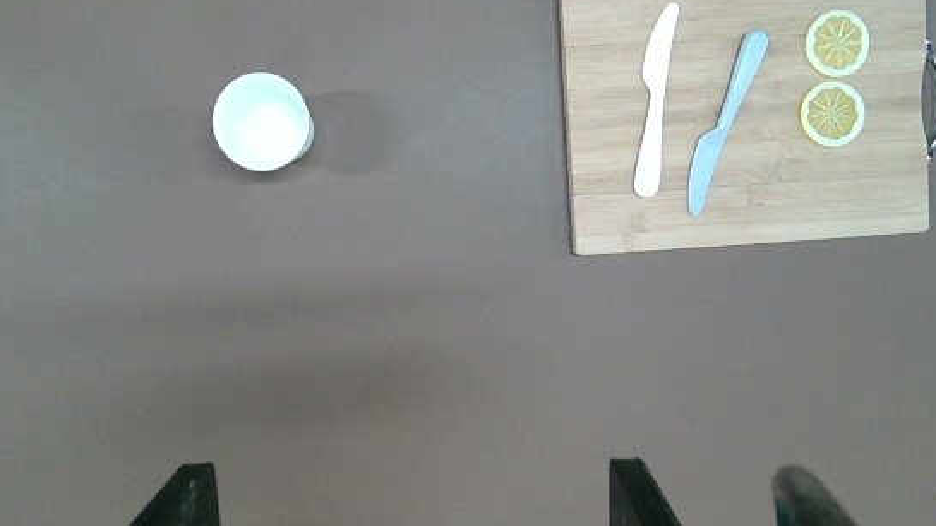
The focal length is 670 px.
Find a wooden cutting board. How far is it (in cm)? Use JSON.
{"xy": [744, 117], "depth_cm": 59.2}
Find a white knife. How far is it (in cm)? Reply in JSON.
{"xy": [655, 98], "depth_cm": 58.7}
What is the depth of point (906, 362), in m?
0.619
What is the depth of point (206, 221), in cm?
60.5
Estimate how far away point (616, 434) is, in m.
0.620
